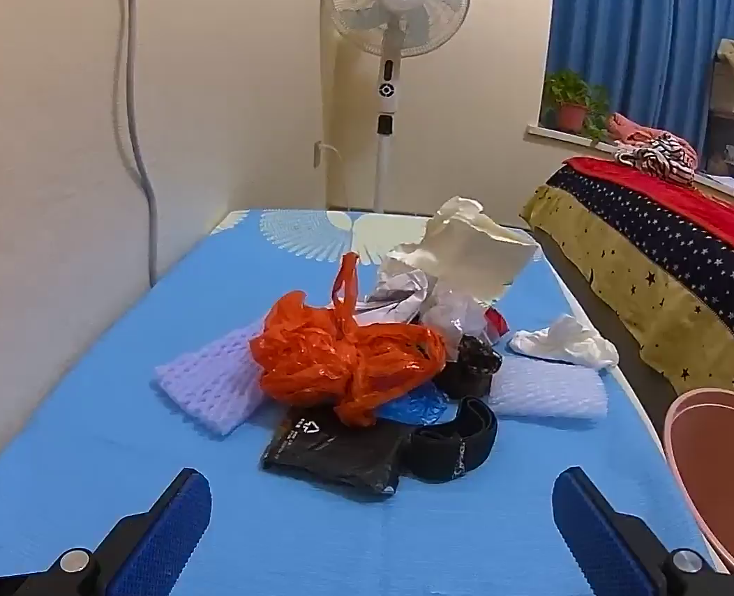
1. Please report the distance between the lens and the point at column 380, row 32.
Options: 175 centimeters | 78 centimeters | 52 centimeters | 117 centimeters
117 centimeters
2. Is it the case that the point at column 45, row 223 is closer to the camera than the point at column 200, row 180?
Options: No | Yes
Yes
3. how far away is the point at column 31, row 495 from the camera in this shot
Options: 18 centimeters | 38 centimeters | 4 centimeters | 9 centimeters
18 centimeters
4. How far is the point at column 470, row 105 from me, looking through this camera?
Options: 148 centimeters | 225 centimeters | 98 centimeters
148 centimeters
